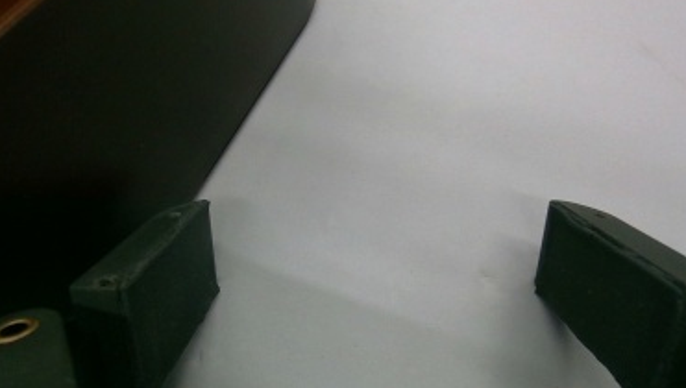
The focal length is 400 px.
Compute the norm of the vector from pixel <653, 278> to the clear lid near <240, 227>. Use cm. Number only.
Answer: not in this picture
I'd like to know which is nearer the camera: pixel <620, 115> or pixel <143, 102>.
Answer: pixel <143, 102>
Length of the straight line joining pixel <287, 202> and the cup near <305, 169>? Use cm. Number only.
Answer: cup not found
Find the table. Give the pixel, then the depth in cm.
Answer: <509, 87>, 16.1 centimeters
